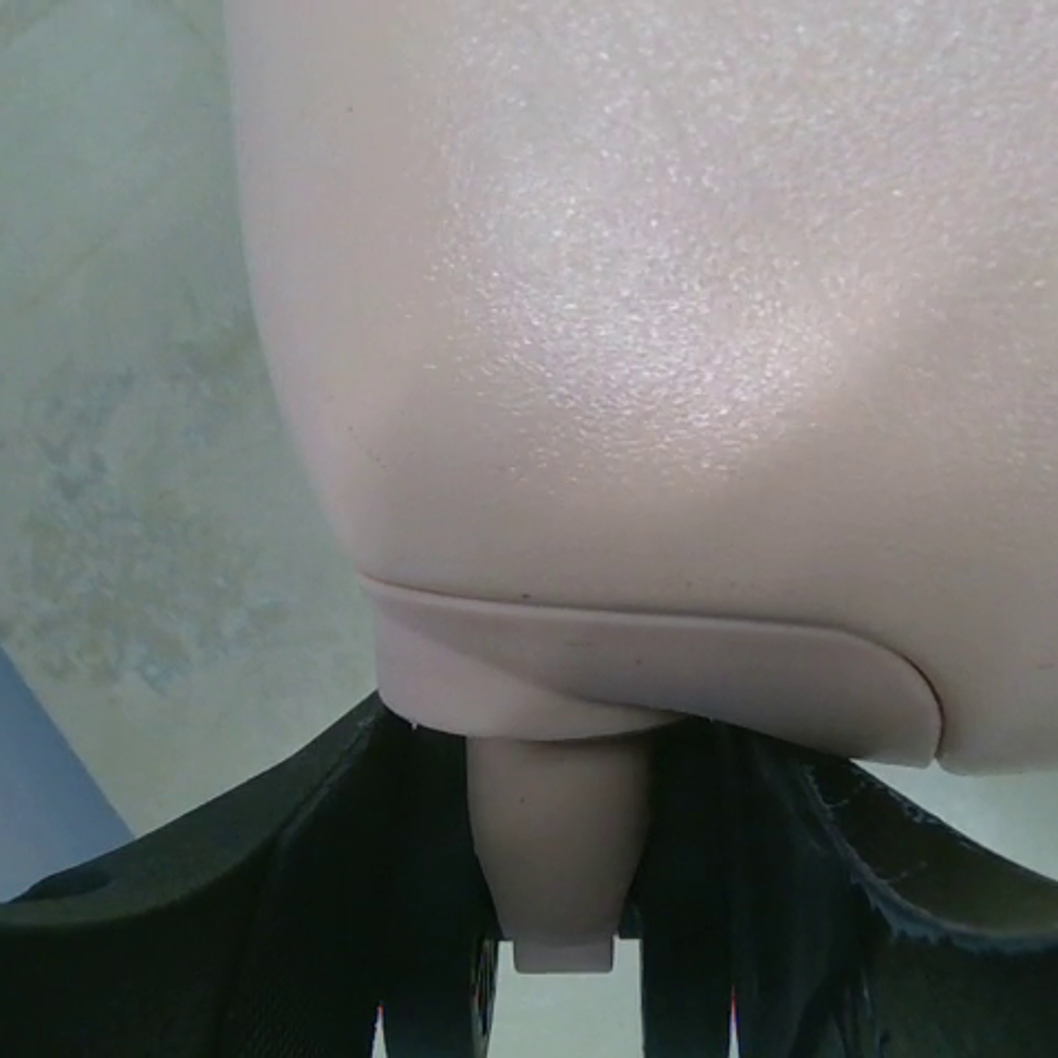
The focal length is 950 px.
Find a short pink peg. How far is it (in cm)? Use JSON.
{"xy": [560, 847], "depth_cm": 12.1}
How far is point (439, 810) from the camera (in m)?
0.120
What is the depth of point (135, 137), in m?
0.341
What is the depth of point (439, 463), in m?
0.098
